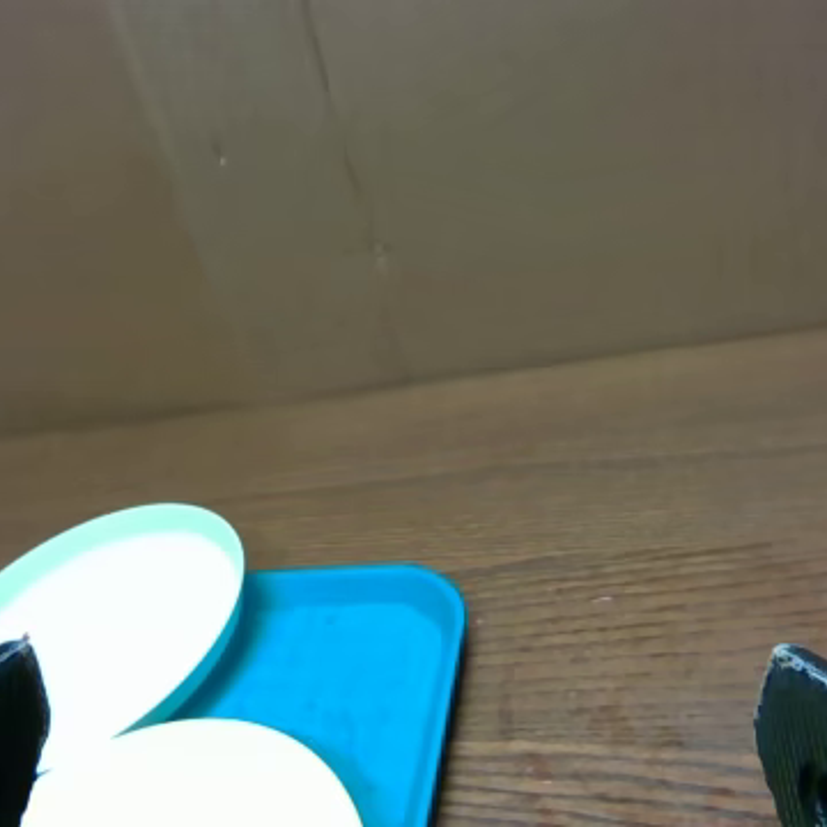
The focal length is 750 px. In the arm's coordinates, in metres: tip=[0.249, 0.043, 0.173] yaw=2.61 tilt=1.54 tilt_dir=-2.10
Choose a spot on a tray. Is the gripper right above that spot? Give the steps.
Tray: at (341, 662)
Going straight down, the gripper lands: below the picture
Error right in the picture: about -0.074 m
Error up in the picture: about 0.203 m
Picture right, in the arm's axes = (cos(yaw), sin(yaw)) = (cos(2.61), sin(2.61)) = (-0.862, 0.507)
Picture up, in the arm's axes = (-sin(yaw), cos(yaw)) = (-0.507, -0.862)
Move = error right * picture right + error up * picture up = -0.074 * (-0.862, 0.507) + 0.203 * (-0.507, -0.862) = (-0.039, -0.213) m
Goal = tip + move = (0.249, 0.043) + (-0.039, -0.213) = (0.210, -0.170) m
Length of the move = sqrt((-0.039)^2 + (-0.213)^2) = 0.217 m
Lined up (within 0.02 m)? 0.217 >= 0.02, so no
